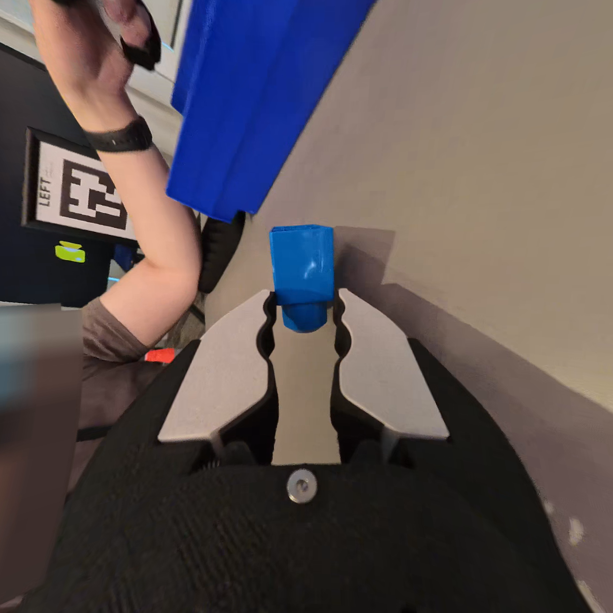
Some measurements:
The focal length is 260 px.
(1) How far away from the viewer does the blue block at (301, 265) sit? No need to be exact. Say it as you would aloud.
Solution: Thirteen centimetres
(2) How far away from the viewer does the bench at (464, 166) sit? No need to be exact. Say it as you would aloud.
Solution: Thirteen centimetres
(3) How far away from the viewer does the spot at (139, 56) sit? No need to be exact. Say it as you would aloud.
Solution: Twenty-three centimetres
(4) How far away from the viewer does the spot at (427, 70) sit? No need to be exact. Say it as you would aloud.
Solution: Fifteen centimetres
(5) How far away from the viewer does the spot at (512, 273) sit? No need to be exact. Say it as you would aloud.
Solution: Ten centimetres
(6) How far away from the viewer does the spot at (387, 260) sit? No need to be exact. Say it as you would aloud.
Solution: Fifteen centimetres
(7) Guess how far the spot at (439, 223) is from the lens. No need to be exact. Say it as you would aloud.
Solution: Thirteen centimetres
